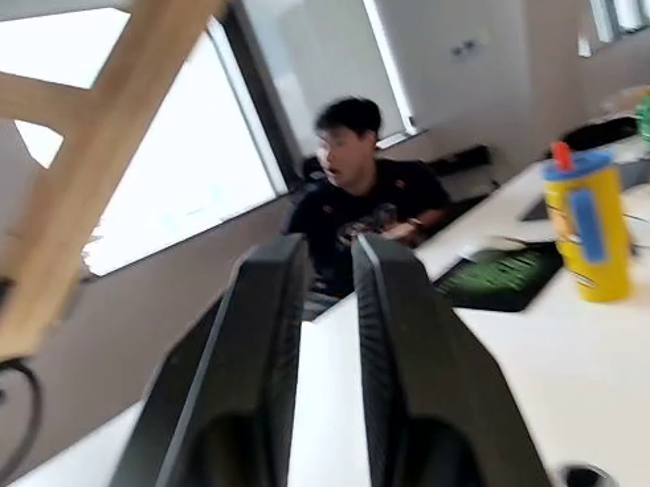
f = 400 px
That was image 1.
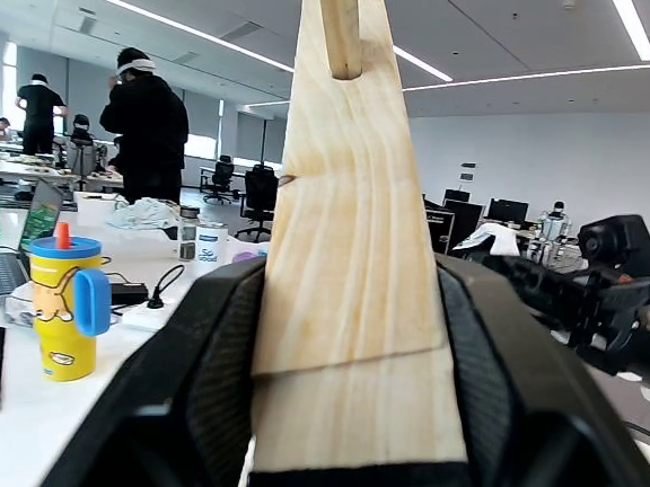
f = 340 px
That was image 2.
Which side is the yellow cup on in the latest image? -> left
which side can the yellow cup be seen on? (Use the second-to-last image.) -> right
